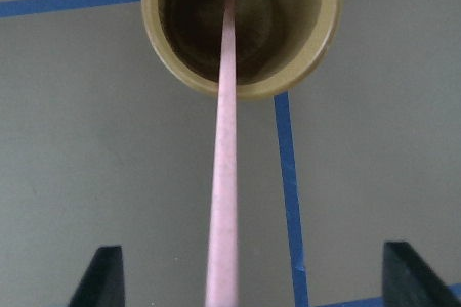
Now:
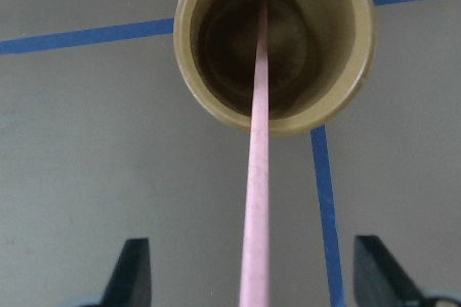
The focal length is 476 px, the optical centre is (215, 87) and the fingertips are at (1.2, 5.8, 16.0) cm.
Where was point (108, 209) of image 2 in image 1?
[71, 178]
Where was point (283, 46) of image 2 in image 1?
[248, 16]
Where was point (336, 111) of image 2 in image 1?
[301, 76]
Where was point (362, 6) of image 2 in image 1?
out of view
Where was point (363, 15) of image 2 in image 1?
out of view
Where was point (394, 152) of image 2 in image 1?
[354, 121]
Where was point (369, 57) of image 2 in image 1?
[334, 25]
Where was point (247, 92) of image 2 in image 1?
[213, 61]
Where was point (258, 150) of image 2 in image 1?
[226, 114]
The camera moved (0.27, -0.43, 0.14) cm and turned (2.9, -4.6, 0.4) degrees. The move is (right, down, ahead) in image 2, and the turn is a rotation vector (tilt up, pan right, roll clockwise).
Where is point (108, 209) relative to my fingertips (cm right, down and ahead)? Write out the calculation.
In image 1: (71, 178)
Lens distortion: small
Corrected for the turn = (71, 178) rotated by (-2.9, 4.6, -0.4) degrees = (111, 202)
Shift in y = 202 - 209 = -7 px, too small to triangulate
Estimated depth ≈ 32.3 cm
Right of the camera = (x - centre x) · depth / focal length = (108 - 215) · 32.3 / 476 = -7.3 cm
Down from the camera = (y - centre y) · depth / focal length = (209 - 87) · 32.3 / 476 = 8.3 cm
Offset = (right, down, depth) - fingertips = (-7.3, 8.3, 32.3) - (1.2, 5.8, 16.0) = (-8.5, 2.5, 16.3) cm
Between the fingers? no
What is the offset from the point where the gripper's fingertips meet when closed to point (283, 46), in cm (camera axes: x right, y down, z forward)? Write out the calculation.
In image 1: (248, 16)
Lens distortion: small
Corrected for the turn = (248, 16) rotated by (-2.9, 4.6, -0.4) degrees = (286, 40)
Shift in y = 40 - 46 = -6 px, too small to triangulate
Estimated depth ≈ 30.9 cm
Right of the camera = (x - centre x) · depth / focal length = (283 - 215) · 30.9 / 476 = 4.4 cm
Down from the camera = (y - centre y) · depth / focal length = (46 - 87) · 30.9 / 476 = -2.7 cm
Offset = (right, down, depth) - fingertips = (4.4, -2.7, 30.9) - (1.2, 5.8, 16.0) = (3.2, -8.5, 14.9) cm
Between the fingers? no
